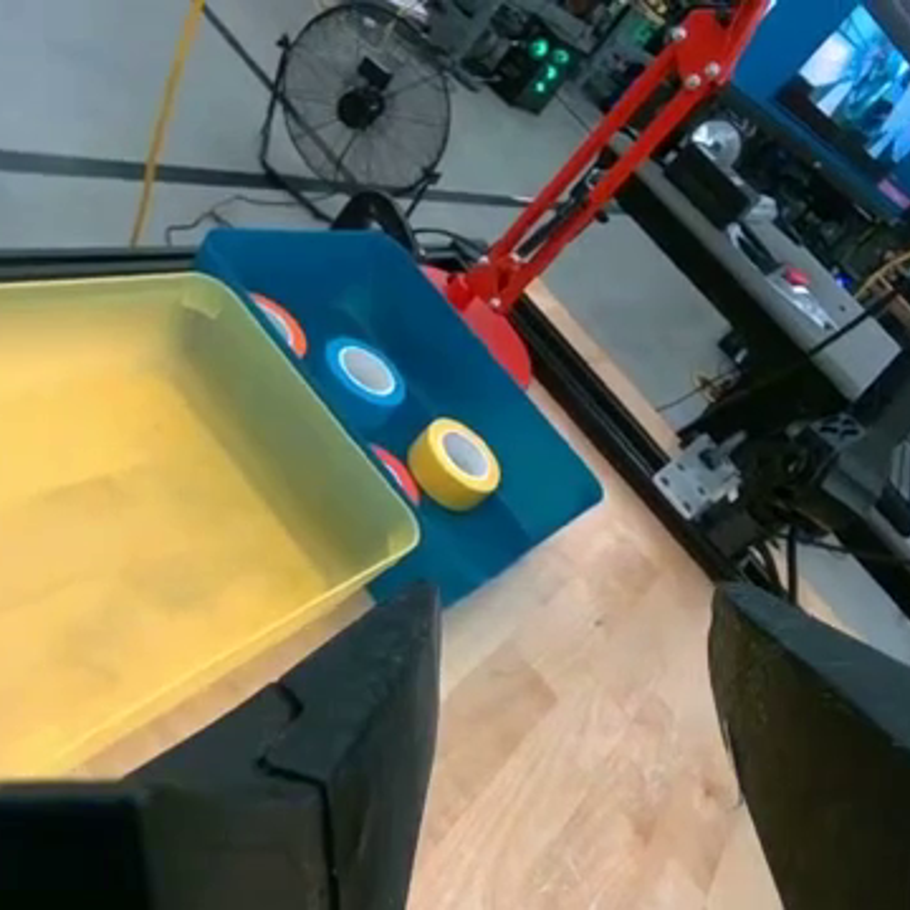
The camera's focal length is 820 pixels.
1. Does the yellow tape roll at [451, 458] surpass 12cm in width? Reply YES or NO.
NO
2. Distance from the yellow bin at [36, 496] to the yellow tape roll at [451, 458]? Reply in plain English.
25.2cm
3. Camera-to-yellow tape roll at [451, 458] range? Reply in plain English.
It's 54.2cm away.
